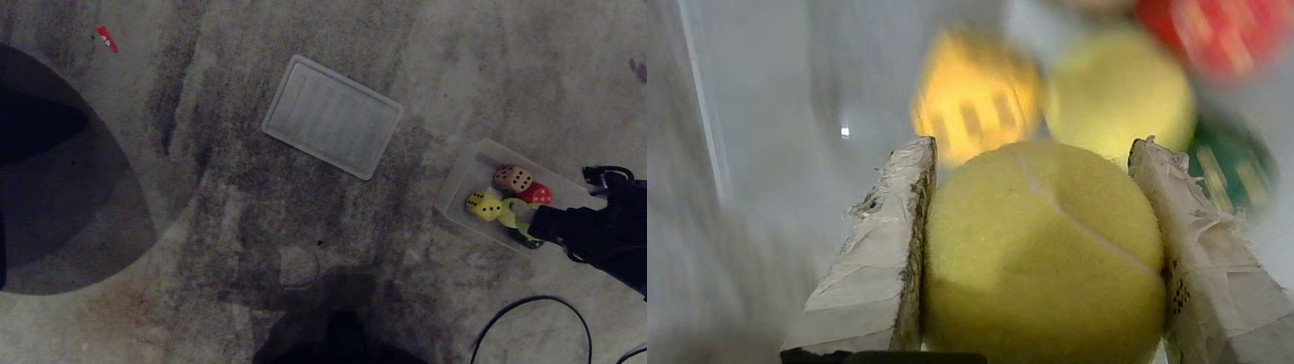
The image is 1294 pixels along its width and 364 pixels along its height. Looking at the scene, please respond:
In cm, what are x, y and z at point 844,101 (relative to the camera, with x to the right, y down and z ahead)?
(-7.0, -4.5, 23.6)

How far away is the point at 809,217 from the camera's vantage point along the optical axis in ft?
0.934

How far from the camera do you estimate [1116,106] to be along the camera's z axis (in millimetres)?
165

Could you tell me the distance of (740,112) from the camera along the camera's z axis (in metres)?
0.247

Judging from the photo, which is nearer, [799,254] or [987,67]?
[987,67]

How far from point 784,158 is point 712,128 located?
43mm

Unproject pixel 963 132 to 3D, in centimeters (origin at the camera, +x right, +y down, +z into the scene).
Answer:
(-0.3, -2.1, 18.1)

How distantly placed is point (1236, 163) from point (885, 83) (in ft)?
0.586

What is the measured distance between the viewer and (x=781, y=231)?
0.293m

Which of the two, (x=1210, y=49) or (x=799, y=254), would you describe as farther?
(x=799, y=254)

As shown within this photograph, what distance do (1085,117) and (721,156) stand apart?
22.0 cm

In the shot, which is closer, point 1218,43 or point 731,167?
point 1218,43

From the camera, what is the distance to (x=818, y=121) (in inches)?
9.66

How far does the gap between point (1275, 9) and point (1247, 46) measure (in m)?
0.015

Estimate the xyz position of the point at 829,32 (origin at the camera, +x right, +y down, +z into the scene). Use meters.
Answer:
(-0.071, -0.076, 0.216)

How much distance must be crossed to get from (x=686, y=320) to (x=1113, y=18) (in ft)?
1.276

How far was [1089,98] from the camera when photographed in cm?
16.9

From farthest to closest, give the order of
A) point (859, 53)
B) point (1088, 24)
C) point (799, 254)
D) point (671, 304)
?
point (671, 304)
point (799, 254)
point (859, 53)
point (1088, 24)

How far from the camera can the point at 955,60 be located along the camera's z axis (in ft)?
0.573

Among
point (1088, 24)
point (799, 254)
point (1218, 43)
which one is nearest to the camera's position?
point (1218, 43)

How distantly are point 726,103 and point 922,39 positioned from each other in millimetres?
121

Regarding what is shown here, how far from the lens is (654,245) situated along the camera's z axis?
1.019 ft

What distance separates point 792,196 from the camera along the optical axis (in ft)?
0.907
